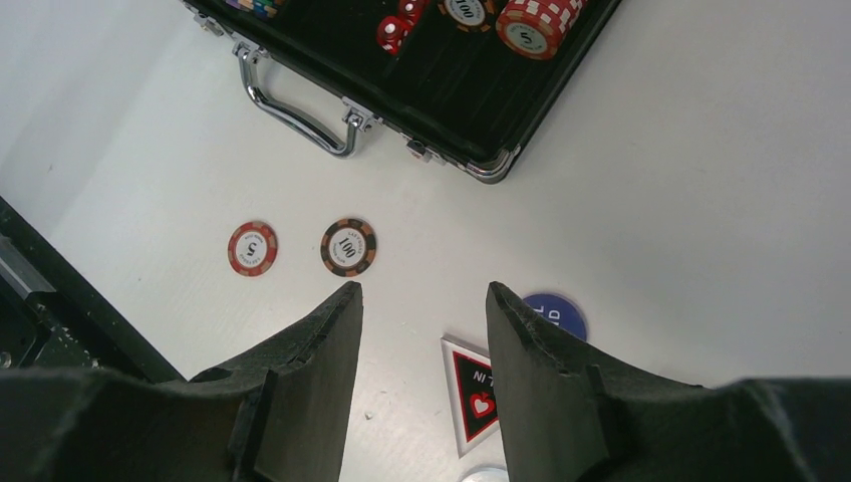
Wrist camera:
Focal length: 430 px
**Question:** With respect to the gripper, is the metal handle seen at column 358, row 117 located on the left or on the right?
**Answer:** left

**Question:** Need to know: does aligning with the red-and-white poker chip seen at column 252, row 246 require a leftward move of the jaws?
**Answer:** yep

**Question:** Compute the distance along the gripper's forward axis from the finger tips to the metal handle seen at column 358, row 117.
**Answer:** 150 mm

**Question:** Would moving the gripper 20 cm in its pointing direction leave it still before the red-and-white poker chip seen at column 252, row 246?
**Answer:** nope

